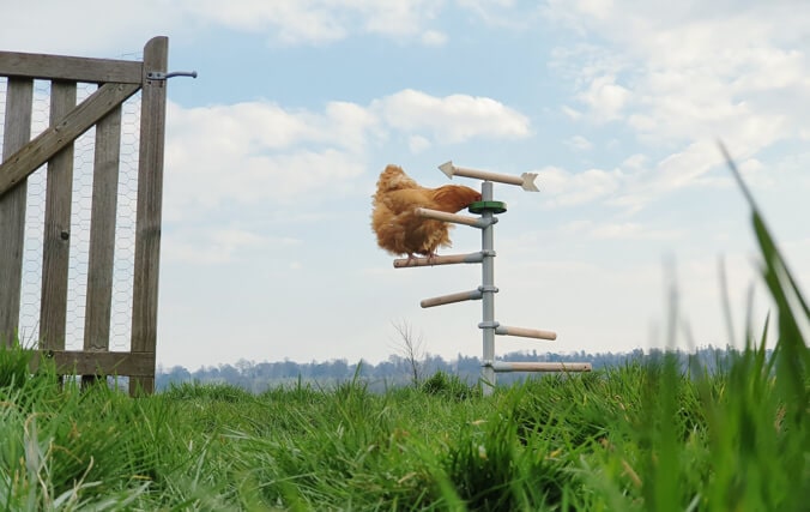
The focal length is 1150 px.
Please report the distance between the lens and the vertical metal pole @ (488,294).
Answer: Estimated at 4.24 m.
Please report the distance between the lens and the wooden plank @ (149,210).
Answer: Estimated at 3.80 m.
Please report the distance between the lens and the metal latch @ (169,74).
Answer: Estimated at 3.87 m.
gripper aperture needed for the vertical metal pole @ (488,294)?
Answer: That'd be about 0.04 m.
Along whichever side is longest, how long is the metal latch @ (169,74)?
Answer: It's 0.17 m long.
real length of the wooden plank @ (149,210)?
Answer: It's 1.16 m long.
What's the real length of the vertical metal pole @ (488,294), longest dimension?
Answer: Best guess, 0.78 m.
